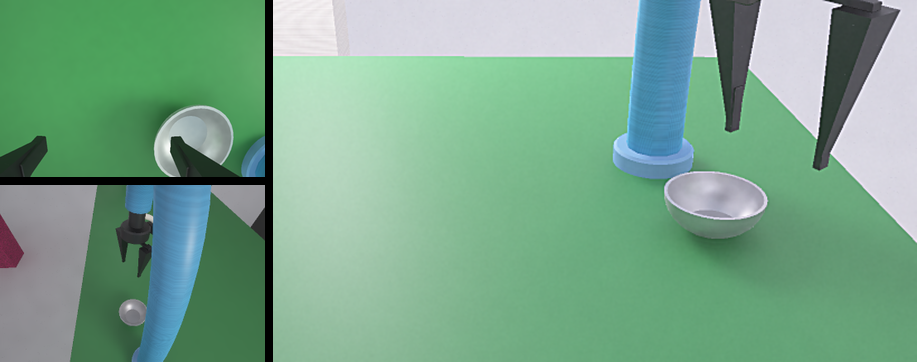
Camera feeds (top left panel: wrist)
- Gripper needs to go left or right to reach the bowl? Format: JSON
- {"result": "right"}
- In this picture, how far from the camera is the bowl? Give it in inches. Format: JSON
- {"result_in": 10.4}
